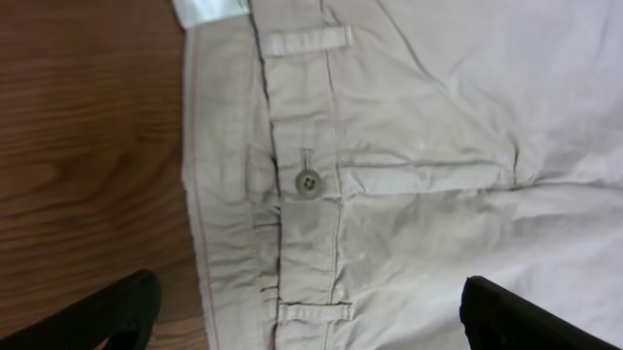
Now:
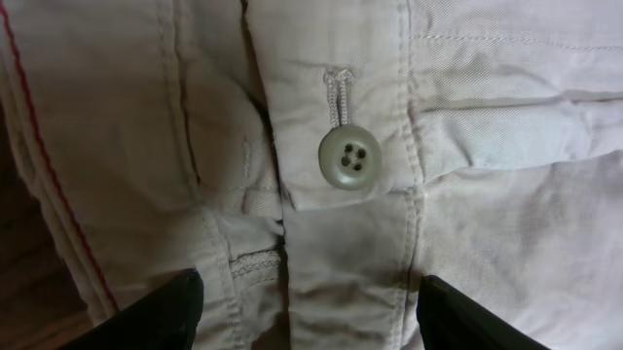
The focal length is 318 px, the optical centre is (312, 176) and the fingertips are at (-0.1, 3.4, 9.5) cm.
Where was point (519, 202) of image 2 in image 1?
[396, 211]
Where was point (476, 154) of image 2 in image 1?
[366, 185]
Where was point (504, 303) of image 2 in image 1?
[379, 257]
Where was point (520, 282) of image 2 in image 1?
[389, 248]
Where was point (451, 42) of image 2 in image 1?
[355, 139]
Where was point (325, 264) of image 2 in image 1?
[297, 231]
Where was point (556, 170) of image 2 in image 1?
[419, 197]
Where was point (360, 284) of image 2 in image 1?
[313, 243]
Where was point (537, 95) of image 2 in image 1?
[396, 162]
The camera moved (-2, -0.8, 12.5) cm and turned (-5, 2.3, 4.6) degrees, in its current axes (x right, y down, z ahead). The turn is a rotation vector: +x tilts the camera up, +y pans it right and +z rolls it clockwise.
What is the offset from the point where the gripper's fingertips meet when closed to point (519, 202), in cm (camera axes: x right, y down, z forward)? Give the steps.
Same point in image 1: (396, 211)
Lens distortion: small
Corrected for the turn = (396, 211) rotated by (5, -2.3, -4.6) degrees = (384, 177)
Parallax in x = 384 − 519 = -135 px
Pixels from centre = 384 − 312 = 72 px
Depth = (focal length × move right − pixels from centre × move ahead) / parallax = (318 × (-2) − 72 × 12.5) / (-135) = (-636 − 900) / (-135) = -1536 / (-135) = 11.4 cm
Right of the camera = (x − centre x) × depth / focal length = (519 − 312) × 11.4 / 318 = 7.4 cm
Down from the camera = (y − centre y) × depth / focal length = (202 − 176) × 11.4 / 318 = 0.9 cm
From the fingertips = (right, down, depth) − fingertips = (7.4, 0.9, 11.4) − (-0.1, 3.4, 9.5) = (7.5, -2.5, 1.9) cm
If I closed now, would that point be between the fingertips? no
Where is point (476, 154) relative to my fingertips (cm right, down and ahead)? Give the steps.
Same point in image 1: (366, 185)
Lens distortion: small
Corrected for the turn = (366, 185) rotated by (5, -2.3, -4.6) degrees = (352, 153)
Parallax in x = 352 − 476 = -124 px
Pixels from centre = 352 − 312 = 40 px
Depth = (focal length × move right − pixels from centre × move ahead) / parallax = (318 × (-2) − 40 × 12.5) / (-124) = (-636 − 500) / (-124) = -1136 / (-124) = 9.2 cm
Right of the camera = (x − centre x) × depth / focal length = (476 − 312) × 9.2 / 318 = 4.7 cm
Down from the camera = (y − centre y) × depth / focal length = (154 − 176) × 9.2 / 318 = -0.6 cm
From the fingertips = (right, down, depth) − fingertips = (4.7, -0.6, 9.2) − (-0.1, 3.4, 9.5) = (4.8, -4.0, -0.3) cm
If I closed now, would that point be between the fingertips? no
